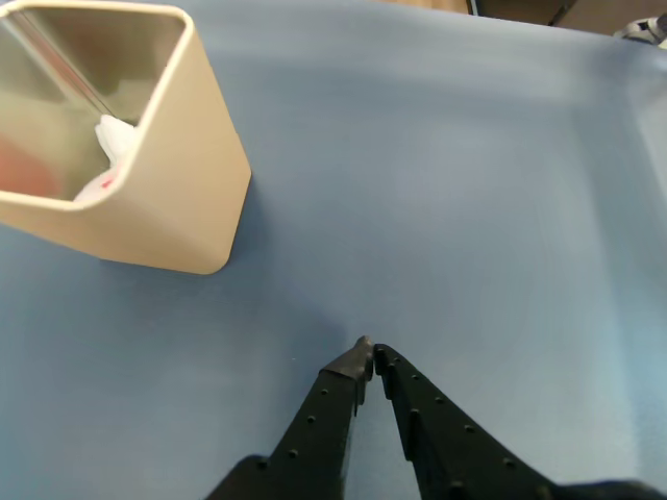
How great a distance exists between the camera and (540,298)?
0.173 m

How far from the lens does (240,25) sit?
0.220 meters

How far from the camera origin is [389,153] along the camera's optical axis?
0.197 m

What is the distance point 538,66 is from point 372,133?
0.098m

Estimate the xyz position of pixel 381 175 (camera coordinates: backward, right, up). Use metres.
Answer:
(-0.193, 0.024, 0.025)

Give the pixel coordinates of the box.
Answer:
(178, 203)

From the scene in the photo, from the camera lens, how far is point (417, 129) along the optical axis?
0.203 meters

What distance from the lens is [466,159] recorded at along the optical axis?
19.6 centimetres

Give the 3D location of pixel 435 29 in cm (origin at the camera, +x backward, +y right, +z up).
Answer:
(-21.1, 5.5, 10.2)

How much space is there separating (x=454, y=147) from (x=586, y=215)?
0.068 m

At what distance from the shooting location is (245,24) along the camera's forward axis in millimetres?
220

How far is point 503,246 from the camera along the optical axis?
0.593 feet

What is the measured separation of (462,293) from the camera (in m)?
0.174
